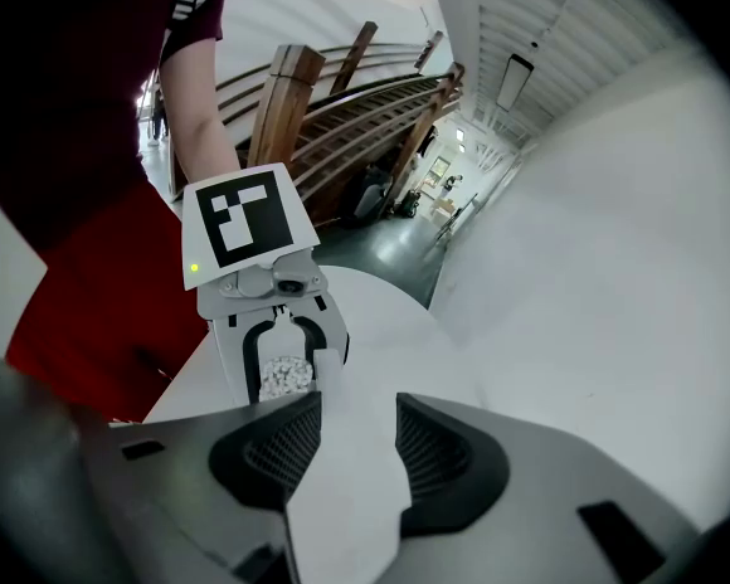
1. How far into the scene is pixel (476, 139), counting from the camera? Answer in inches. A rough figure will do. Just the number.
109
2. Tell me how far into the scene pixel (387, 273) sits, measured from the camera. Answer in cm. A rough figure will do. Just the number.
212
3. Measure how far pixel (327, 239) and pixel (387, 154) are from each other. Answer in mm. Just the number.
1256
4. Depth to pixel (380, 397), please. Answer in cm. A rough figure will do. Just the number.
29
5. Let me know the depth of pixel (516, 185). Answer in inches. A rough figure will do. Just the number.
58
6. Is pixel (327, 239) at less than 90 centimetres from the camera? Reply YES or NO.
NO
